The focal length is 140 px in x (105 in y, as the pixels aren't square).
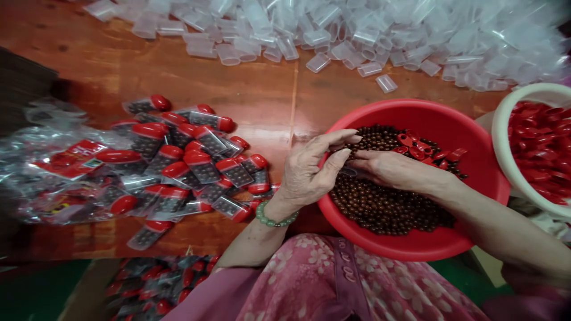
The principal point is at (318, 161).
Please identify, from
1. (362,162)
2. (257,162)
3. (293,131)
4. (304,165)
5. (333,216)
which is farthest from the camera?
(293,131)

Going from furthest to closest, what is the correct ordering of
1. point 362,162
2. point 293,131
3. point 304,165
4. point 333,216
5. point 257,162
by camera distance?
point 293,131 > point 257,162 > point 362,162 > point 333,216 > point 304,165

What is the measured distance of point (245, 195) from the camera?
0.969ft

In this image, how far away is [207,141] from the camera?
0.846ft

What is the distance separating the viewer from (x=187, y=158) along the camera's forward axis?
9.31 inches

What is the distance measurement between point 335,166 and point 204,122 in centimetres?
30.0

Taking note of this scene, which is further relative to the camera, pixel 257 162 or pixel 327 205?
pixel 257 162

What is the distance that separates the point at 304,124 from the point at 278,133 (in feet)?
0.214

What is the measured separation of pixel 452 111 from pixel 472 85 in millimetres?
288

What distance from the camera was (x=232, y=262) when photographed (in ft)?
0.688

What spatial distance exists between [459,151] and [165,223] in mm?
578

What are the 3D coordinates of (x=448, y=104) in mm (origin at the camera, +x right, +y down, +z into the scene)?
(347, -203, 383)

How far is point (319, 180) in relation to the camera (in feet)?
0.480

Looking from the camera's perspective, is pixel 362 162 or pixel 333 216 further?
pixel 362 162

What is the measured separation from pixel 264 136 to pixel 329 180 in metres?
0.232

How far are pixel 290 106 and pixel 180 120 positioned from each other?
0.213 m

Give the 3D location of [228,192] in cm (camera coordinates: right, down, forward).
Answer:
(-17.5, 7.7, 27.7)

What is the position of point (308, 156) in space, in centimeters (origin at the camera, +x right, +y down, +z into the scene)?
(-1.0, -0.6, 14.1)

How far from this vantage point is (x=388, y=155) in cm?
21.2

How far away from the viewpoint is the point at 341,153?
157 millimetres

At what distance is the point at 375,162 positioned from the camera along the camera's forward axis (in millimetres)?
207

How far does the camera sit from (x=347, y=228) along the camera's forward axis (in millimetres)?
197
